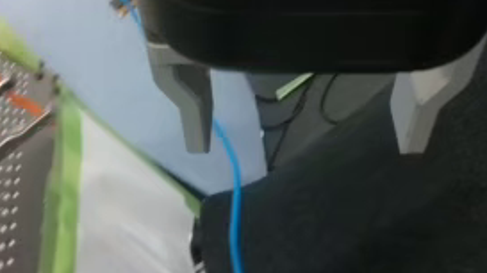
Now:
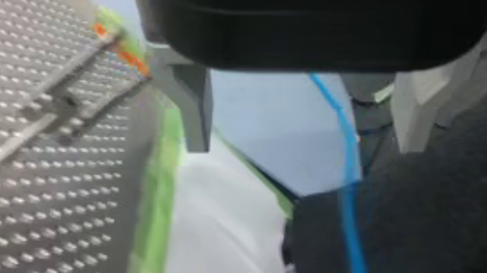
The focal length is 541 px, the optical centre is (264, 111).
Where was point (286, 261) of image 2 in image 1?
[195, 260]
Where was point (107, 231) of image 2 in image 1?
[11, 254]
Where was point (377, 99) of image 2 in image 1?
[279, 95]
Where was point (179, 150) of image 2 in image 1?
[81, 162]
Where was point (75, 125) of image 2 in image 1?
out of view
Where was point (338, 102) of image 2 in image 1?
[242, 98]
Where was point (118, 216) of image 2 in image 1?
[20, 237]
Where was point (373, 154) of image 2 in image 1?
[275, 150]
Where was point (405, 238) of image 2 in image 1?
[307, 230]
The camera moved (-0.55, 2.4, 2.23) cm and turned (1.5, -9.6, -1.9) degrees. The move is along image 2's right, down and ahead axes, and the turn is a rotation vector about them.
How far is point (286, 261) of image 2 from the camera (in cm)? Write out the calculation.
Match in image 1: (195, 260)
Lens distortion: small
Corrected for the turn = (195, 260) rotated by (-1.5, 9.6, 1.9) degrees = (281, 273)
Parallax in y = 273 − 261 = 12 px
Pixels from centre = 273 − 111 = 162 px
Depth = (focal length × move down − pixels from centre × move ahead) / parallax = (541 × 2.4 − 162 × 2.23) / 12 = (1298.4 − 361.26) / 12 = 937.14 / 12 = 78.1 cm
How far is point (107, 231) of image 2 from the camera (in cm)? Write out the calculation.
Match in image 1: (11, 254)
Lens distortion: small
Corrected for the turn = (11, 254) rotated by (-1.5, 9.6, 1.9) degrees = (109, 253)
Parallax in y = 253 − 231 = 22 px
Pixels from centre = 253 − 111 = 142 px
Depth = (focal length × move down − pixels from centre × move ahead) / parallax = (541 × 2.4 − 142 × 2.23) / 22 = (1298.4 − 316.66) / 22 = 981.74 / 22 = 44.6 cm
